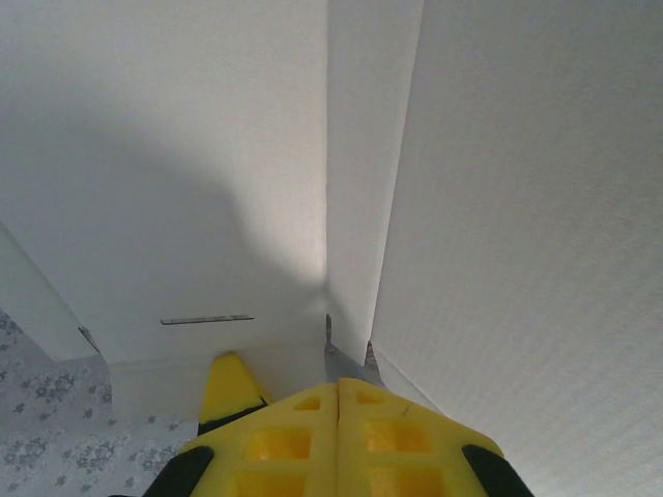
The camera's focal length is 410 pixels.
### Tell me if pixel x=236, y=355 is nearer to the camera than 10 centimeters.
no

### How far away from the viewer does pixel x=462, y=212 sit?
11.9 centimeters

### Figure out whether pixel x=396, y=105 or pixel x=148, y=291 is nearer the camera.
pixel x=396, y=105

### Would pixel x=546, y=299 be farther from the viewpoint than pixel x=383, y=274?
no

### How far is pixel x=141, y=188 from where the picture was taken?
16.2 centimeters

